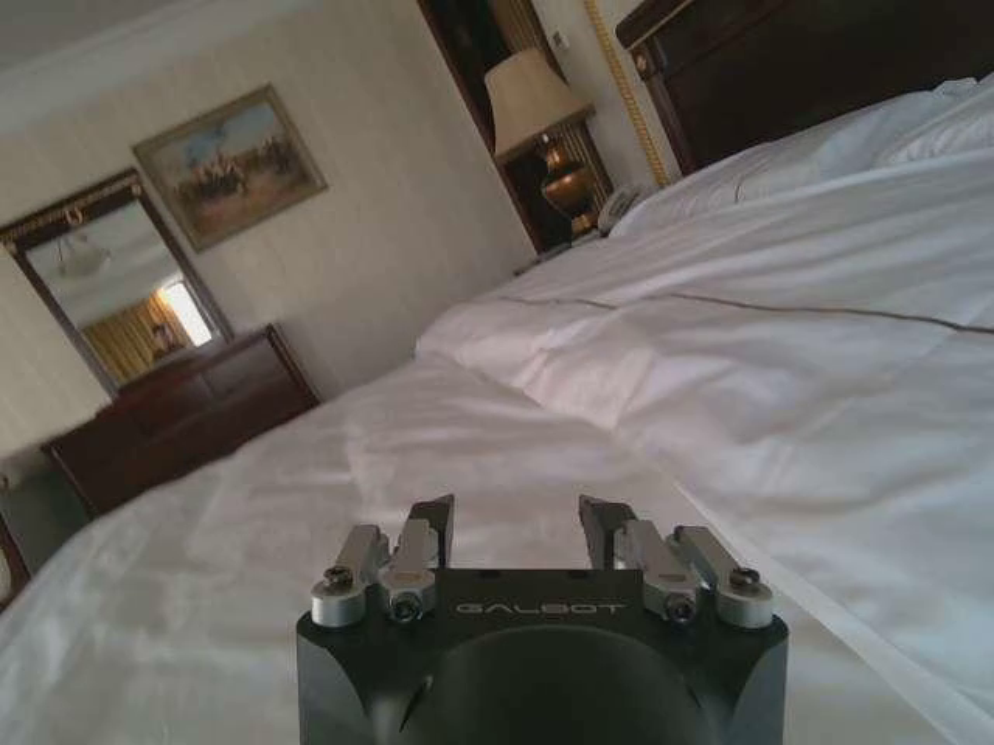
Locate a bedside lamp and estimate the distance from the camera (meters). <536, 101>, 2.28 m
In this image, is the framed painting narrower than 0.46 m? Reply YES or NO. NO.
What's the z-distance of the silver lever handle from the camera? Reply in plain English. I can't see the silver lever handle here.
